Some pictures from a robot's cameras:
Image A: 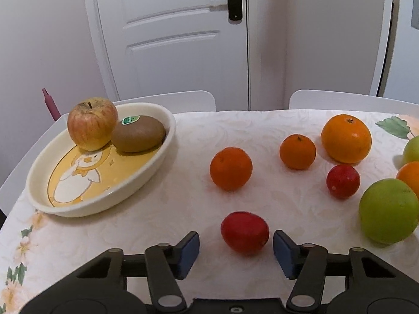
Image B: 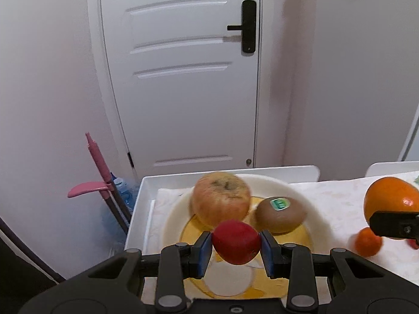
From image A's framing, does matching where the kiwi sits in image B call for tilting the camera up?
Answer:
Yes.
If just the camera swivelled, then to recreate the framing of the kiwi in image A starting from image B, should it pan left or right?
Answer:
Right.
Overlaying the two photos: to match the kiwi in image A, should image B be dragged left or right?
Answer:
Left.
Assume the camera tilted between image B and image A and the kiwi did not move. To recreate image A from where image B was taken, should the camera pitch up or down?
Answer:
Down.
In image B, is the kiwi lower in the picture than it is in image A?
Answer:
Yes.
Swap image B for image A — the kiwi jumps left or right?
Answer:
Left.
